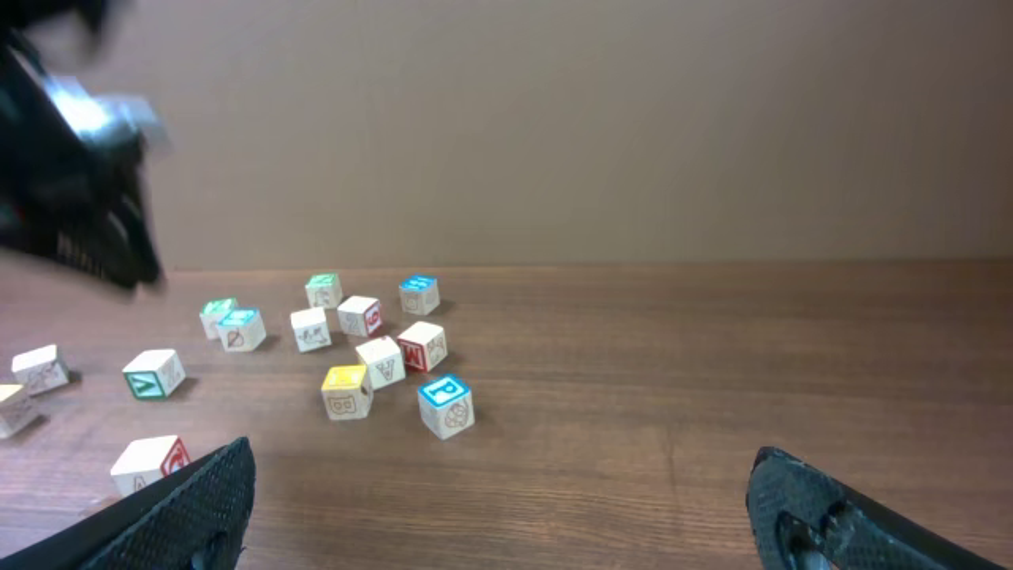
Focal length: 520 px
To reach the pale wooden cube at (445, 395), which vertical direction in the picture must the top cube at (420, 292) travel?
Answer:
Down
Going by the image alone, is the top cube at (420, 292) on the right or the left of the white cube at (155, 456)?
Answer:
Right
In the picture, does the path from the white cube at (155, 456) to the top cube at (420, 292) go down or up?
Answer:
Up
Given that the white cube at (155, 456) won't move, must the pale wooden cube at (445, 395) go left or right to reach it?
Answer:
Left
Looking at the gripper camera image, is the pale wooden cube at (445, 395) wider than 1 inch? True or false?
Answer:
True
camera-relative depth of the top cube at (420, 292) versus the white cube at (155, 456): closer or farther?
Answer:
Farther
